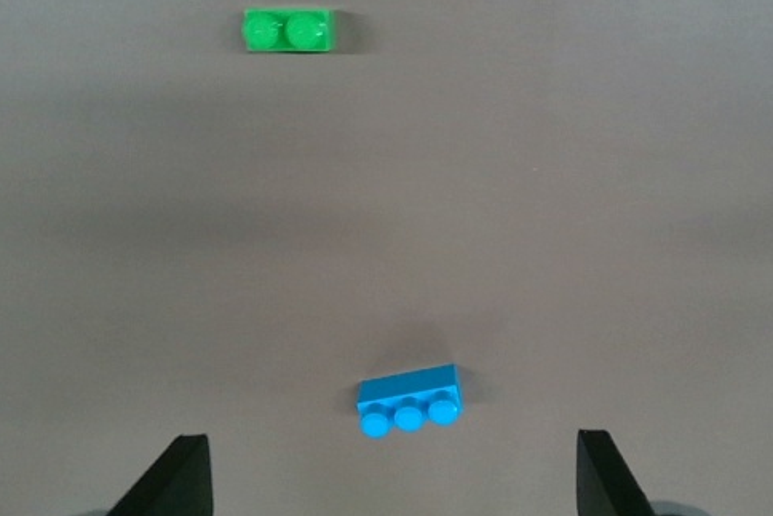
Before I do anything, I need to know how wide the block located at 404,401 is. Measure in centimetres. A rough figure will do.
5cm
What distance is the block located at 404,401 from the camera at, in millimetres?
572mm
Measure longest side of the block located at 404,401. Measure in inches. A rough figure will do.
4in
